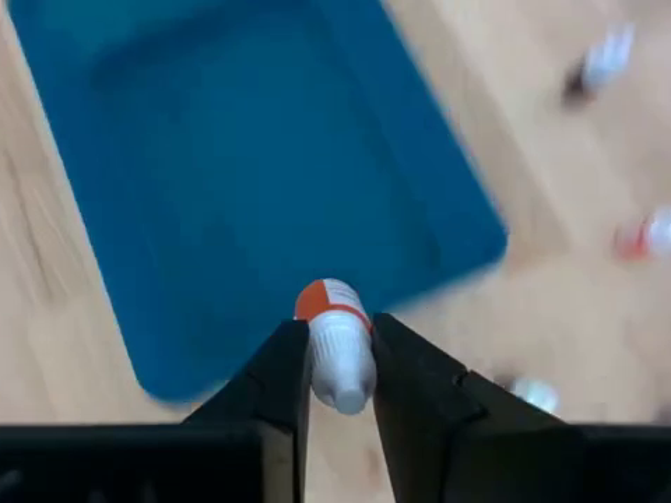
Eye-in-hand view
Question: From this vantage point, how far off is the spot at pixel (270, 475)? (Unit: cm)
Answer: 4

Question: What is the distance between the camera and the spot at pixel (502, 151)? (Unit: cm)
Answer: 29

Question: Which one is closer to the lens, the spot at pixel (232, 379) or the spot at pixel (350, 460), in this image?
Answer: spot at pixel (232, 379)

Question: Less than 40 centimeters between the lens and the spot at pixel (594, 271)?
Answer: Yes.

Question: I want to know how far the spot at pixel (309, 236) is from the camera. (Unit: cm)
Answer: 28

